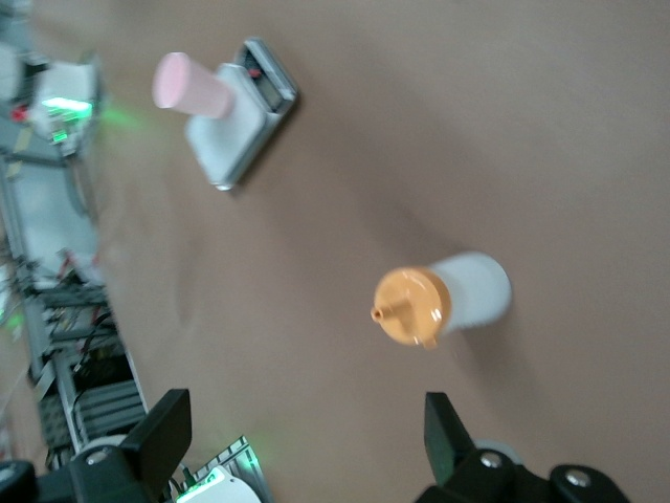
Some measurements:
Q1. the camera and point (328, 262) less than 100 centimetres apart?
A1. Yes.

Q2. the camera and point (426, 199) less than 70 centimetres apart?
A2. Yes.

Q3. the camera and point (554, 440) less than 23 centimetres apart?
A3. No.

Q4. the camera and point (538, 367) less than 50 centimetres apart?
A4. Yes.

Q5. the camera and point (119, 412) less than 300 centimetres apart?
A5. Yes.

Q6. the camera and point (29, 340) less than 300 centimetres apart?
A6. Yes.

